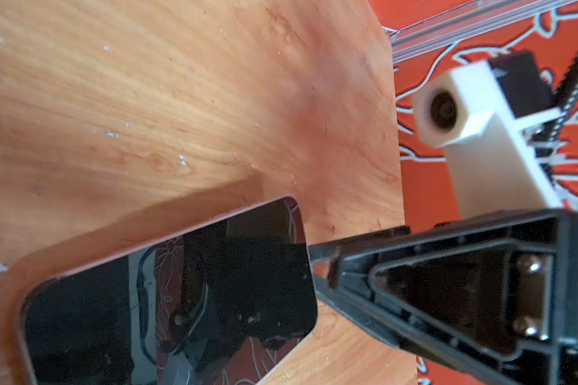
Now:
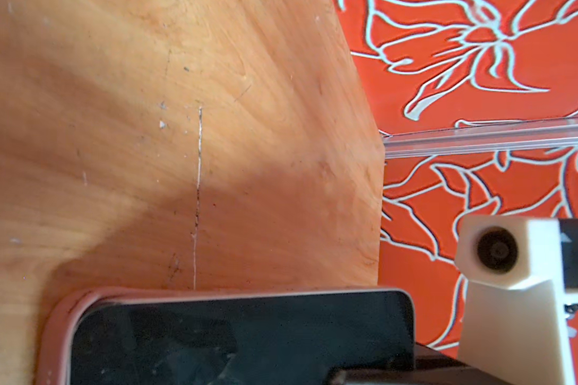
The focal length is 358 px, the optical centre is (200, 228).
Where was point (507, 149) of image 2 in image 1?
[551, 8]
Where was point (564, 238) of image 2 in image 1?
moved
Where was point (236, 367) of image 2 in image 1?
moved
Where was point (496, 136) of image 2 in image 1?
out of view
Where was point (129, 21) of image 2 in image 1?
out of view
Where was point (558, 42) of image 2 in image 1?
out of view
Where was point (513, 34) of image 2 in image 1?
out of view
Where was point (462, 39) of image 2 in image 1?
out of view
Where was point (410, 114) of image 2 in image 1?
out of view
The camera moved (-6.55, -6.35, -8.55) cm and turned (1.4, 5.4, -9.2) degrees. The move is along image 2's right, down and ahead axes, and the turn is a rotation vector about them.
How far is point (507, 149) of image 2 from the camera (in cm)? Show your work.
Same point in image 1: (551, 8)
Lens distortion: small, but non-square pixels can throw off triangulation
Depth: about 61.8 cm
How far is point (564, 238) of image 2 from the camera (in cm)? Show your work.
Same point in image 1: it moved, so can't triangulate
Depth: about 15.9 cm
